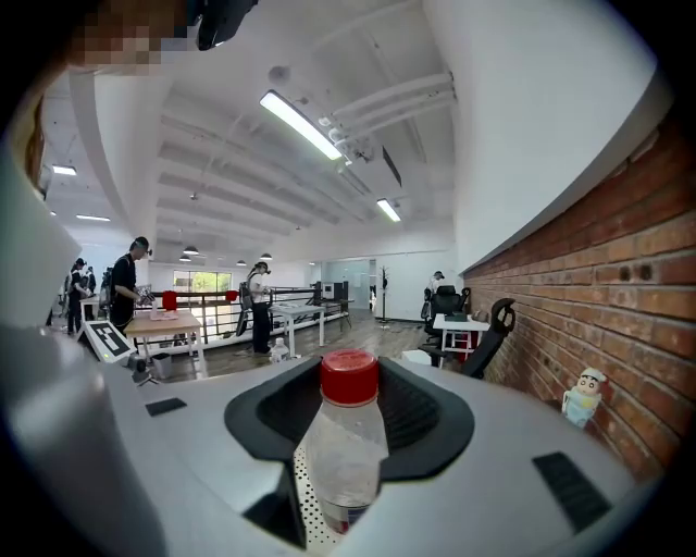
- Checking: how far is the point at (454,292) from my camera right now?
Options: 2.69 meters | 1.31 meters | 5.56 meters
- 2.69 meters
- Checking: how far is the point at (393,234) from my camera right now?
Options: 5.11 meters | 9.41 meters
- 5.11 meters
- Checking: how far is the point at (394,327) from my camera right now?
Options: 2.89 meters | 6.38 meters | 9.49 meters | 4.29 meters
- 4.29 meters
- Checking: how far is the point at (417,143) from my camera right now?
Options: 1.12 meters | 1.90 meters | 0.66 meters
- 1.90 meters
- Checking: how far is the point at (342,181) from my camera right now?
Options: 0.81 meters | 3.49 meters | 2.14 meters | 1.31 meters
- 3.49 meters
